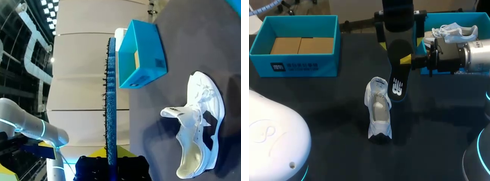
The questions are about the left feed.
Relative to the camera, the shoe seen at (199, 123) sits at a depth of 0.6 feet.
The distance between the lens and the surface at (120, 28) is 5.4 feet.
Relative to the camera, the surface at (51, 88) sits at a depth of 5.4 feet.
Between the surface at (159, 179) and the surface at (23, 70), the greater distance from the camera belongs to the surface at (23, 70).
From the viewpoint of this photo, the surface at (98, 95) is 5.8 feet away.
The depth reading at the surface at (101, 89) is 5.9 feet.
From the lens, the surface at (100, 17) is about 5.5 feet away.
